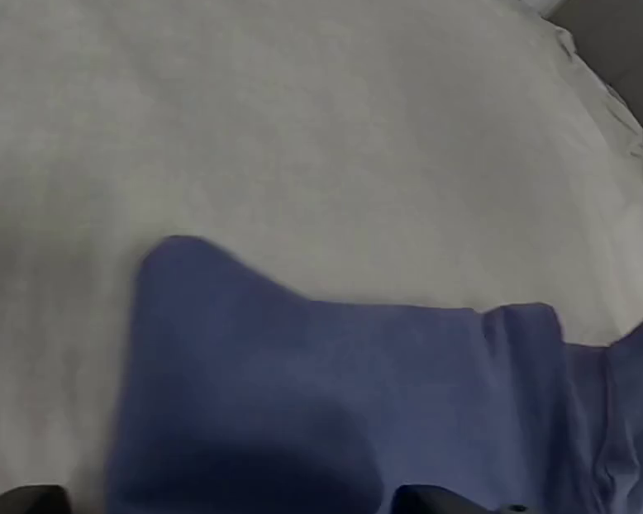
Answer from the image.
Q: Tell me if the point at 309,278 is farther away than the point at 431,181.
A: No.
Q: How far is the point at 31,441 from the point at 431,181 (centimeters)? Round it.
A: Approximately 23 cm.
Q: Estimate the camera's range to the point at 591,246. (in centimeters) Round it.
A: Approximately 39 cm.
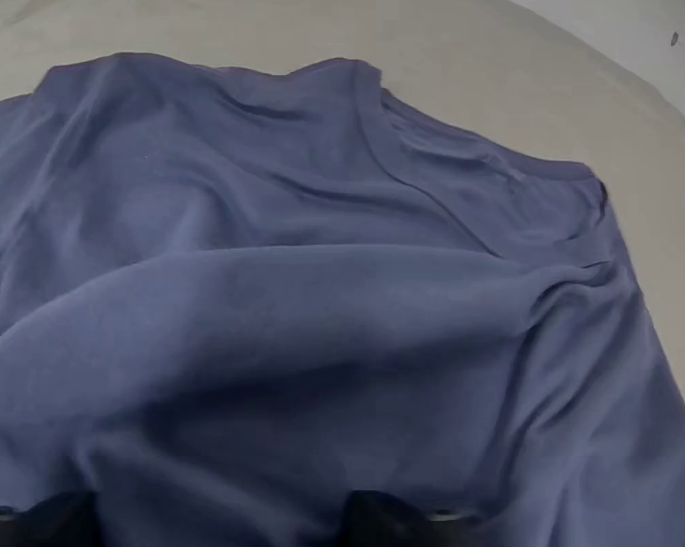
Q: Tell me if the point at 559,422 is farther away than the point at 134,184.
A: Yes.
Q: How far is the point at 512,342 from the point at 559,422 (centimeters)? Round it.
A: Approximately 5 cm.
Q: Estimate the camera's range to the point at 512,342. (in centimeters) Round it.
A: Approximately 19 cm.
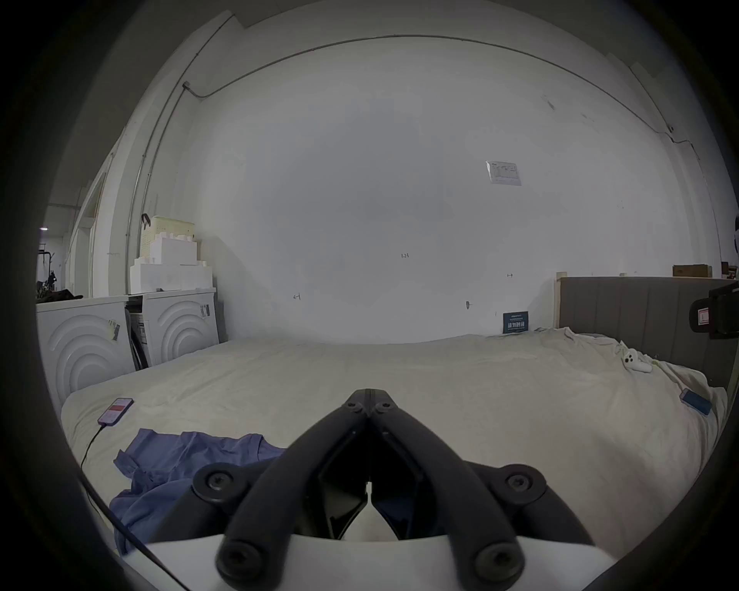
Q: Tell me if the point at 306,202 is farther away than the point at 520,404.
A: Yes.
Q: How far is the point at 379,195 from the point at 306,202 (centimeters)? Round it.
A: Approximately 44 cm.
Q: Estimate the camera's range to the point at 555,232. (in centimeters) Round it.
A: Approximately 101 cm.
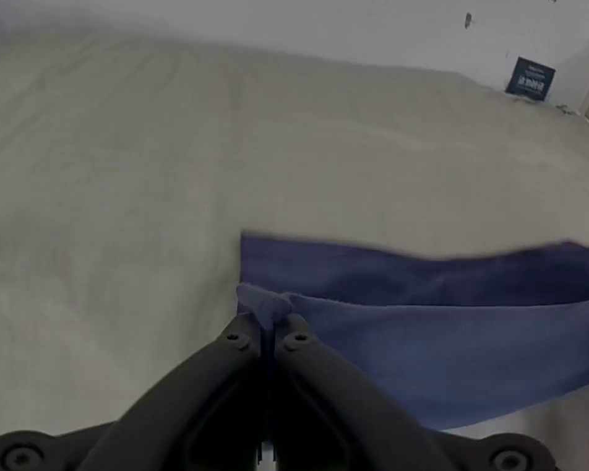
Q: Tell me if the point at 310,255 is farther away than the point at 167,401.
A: Yes.
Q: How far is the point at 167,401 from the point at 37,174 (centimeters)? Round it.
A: Approximately 45 cm.
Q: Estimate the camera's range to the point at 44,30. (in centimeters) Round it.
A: Approximately 76 cm.
